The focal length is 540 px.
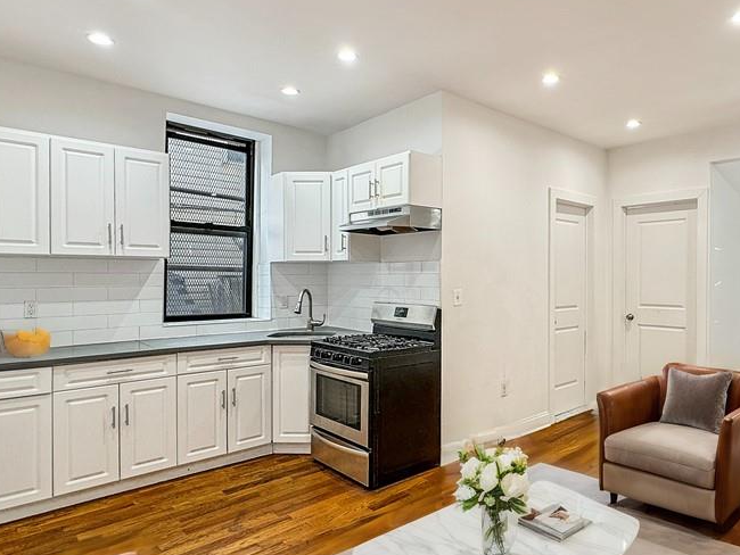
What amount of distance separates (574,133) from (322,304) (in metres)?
2.90

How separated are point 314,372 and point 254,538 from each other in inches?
59.2

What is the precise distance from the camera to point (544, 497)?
7.59 ft

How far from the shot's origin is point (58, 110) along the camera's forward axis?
4139mm

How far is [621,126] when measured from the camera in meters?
4.79

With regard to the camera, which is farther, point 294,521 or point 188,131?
point 188,131

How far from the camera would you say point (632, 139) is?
5.17 m

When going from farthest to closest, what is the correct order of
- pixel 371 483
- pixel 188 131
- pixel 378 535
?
1. pixel 188 131
2. pixel 371 483
3. pixel 378 535

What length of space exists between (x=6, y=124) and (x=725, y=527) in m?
5.08

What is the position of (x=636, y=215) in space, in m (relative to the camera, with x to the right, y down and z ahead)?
(2.76, -0.64, 5.34)

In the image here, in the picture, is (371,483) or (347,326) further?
(347,326)

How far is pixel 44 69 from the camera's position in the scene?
4112mm

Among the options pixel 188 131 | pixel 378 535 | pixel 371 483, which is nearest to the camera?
pixel 378 535

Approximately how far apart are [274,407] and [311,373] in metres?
0.39

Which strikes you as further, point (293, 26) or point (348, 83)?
point (348, 83)

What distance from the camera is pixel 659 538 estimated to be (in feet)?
8.76

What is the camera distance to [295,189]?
4881mm

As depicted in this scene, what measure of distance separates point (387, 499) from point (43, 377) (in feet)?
7.22

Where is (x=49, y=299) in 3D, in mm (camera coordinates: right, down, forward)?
(-2173, 174, 4085)

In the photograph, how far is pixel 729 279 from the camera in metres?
5.14

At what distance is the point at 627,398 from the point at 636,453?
0.38 meters

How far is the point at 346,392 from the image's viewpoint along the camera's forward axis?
390cm

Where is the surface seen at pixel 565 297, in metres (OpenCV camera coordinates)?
(1.93, 0.20, 5.12)
